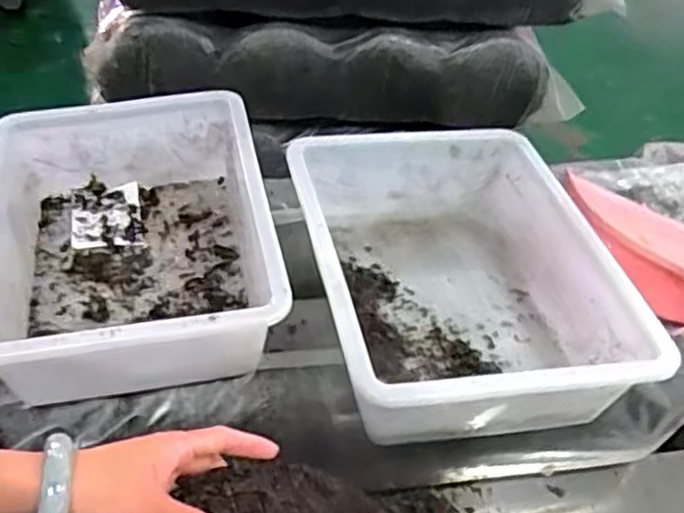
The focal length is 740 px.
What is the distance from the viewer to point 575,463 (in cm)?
84.1

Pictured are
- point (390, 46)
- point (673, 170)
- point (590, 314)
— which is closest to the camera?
point (590, 314)

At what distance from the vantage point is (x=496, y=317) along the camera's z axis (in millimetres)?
790

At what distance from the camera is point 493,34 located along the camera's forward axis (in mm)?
1350

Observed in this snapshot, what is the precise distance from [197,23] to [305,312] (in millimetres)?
700

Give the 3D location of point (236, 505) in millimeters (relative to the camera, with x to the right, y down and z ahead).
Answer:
(-70, 166, 488)

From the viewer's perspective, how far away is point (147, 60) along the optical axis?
1230mm

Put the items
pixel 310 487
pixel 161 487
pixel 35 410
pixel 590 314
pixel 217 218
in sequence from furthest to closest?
pixel 217 218, pixel 590 314, pixel 35 410, pixel 310 487, pixel 161 487

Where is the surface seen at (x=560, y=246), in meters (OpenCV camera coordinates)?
(0.232, -0.010, 0.798)

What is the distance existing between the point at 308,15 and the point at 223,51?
163mm

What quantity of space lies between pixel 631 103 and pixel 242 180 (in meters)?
2.17

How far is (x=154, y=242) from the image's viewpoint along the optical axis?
82.1cm

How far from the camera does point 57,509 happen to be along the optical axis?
414 mm

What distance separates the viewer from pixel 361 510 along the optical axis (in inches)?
20.28

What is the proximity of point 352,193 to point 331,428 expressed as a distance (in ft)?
0.94

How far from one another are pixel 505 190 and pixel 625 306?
239mm

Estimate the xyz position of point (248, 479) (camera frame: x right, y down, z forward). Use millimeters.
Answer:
(-65, 154, 505)

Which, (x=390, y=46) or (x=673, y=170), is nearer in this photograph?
(x=673, y=170)

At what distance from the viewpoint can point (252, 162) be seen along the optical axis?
78.9 cm

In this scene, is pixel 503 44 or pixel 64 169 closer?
pixel 64 169

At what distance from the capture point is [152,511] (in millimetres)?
432

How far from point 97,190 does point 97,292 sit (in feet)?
0.57
